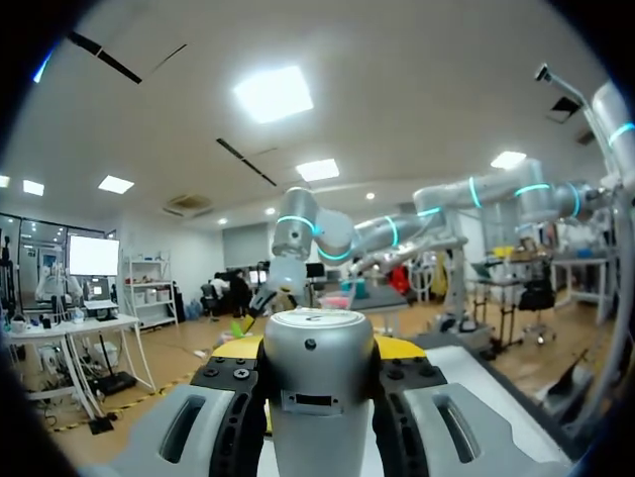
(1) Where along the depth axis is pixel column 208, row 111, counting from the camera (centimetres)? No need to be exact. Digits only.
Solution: 166
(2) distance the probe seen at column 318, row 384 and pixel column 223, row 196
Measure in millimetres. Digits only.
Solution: 4290
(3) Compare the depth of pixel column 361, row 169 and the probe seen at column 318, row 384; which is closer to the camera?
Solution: probe seen at column 318, row 384
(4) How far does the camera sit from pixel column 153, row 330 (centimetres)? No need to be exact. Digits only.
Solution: 301
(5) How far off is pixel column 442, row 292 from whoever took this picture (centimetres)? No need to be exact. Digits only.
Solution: 372
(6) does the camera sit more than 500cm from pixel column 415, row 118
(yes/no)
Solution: no
